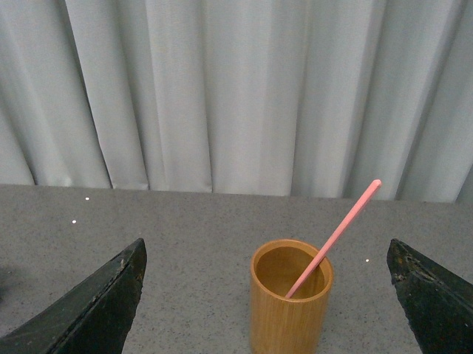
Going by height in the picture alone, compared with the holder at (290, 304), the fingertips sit higher.
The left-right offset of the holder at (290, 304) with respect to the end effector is 3.9 centimetres right.
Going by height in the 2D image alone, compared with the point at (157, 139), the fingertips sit lower.
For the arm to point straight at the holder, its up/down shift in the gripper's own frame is 15.9 centimetres down.
